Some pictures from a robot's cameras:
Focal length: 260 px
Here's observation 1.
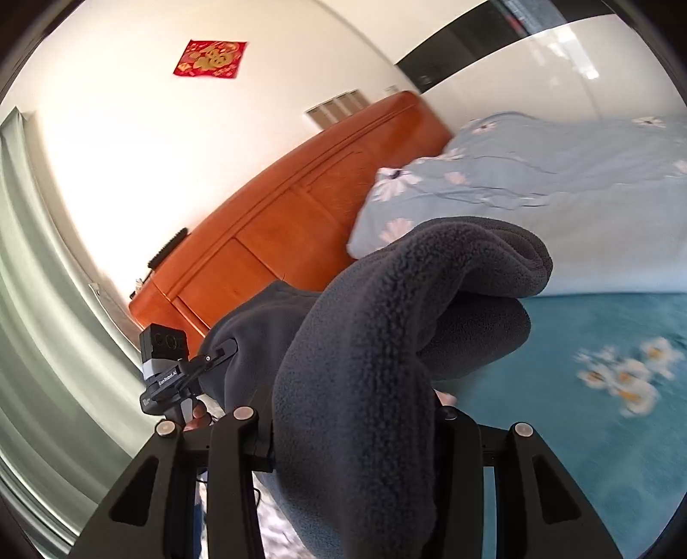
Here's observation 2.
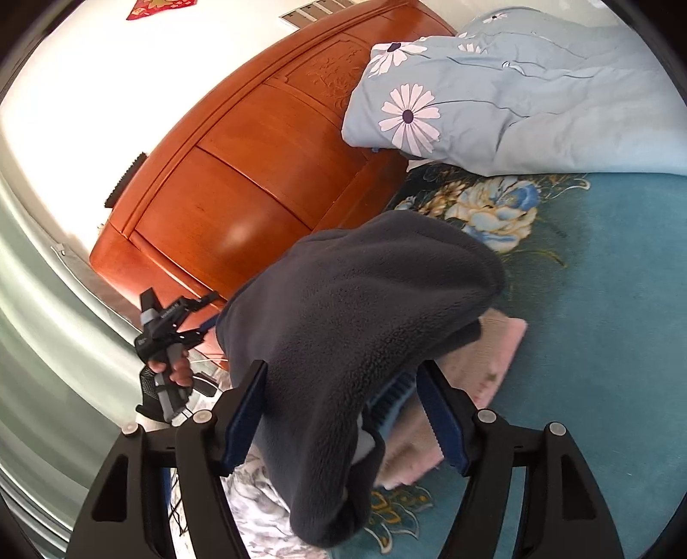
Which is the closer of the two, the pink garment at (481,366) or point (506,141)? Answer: the pink garment at (481,366)
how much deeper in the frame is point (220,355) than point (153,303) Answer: 255 millimetres
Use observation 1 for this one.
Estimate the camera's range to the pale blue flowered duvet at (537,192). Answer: 604 millimetres
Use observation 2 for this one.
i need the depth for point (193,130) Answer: 506 millimetres
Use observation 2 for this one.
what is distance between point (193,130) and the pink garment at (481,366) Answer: 767 millimetres
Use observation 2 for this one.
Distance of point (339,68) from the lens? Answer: 582 millimetres
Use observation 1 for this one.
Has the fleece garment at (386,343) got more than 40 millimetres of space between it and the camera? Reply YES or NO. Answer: YES
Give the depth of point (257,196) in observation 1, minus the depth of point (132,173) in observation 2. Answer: 321 millimetres
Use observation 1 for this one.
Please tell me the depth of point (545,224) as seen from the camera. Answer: 502 millimetres
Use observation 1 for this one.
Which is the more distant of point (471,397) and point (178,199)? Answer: point (178,199)
